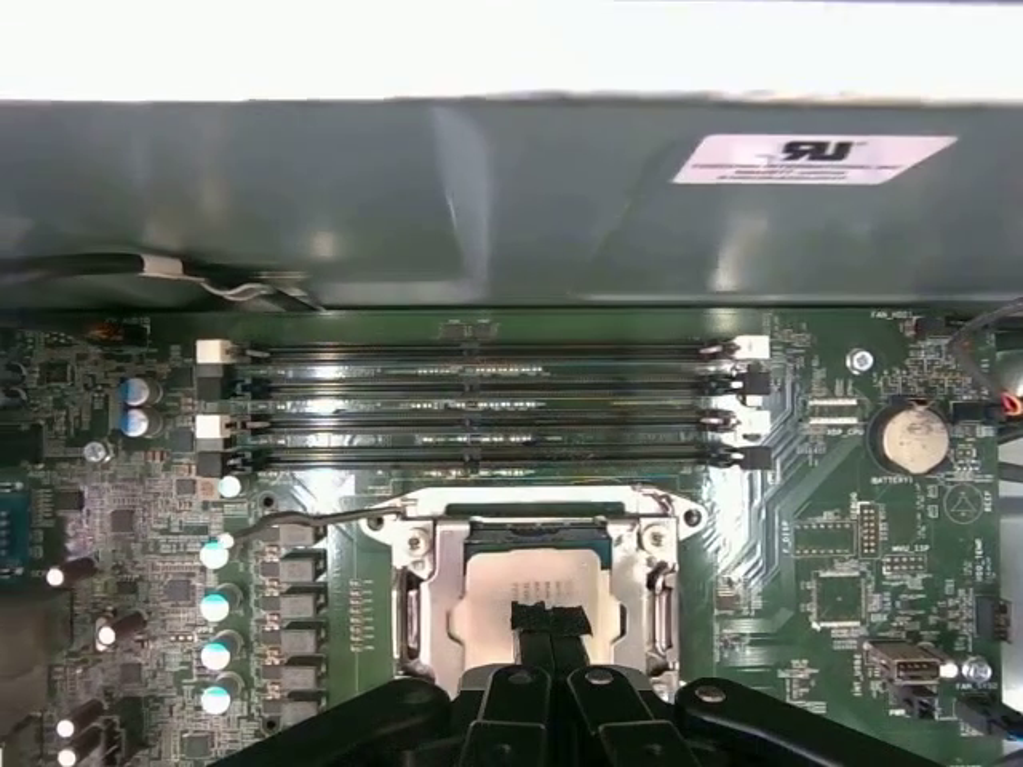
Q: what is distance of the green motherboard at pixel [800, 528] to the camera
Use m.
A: 0.192 m
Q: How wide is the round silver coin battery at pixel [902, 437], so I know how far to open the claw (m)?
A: 0.020 m
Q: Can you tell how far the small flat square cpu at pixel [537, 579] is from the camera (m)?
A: 0.182 m
